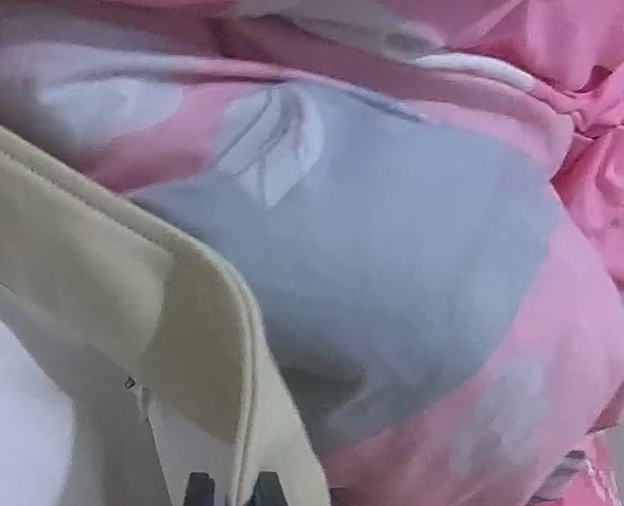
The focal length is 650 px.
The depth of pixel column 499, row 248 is 25.6cm.
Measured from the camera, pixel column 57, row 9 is 21.1cm away.
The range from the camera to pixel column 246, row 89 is 23.7cm.
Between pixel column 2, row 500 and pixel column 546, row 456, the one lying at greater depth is pixel column 546, row 456.
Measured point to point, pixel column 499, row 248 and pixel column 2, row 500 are 20.6cm apart.
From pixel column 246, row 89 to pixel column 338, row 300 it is 8.4cm.
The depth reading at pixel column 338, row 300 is 22.5cm.
